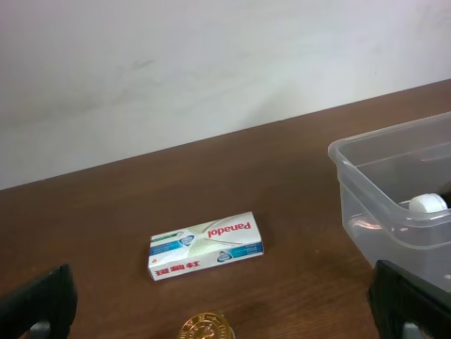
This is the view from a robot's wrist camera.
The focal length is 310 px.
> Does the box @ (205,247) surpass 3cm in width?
Yes.
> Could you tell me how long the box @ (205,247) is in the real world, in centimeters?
Approximately 12.1cm.
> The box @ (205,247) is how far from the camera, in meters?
Approximately 0.325m.
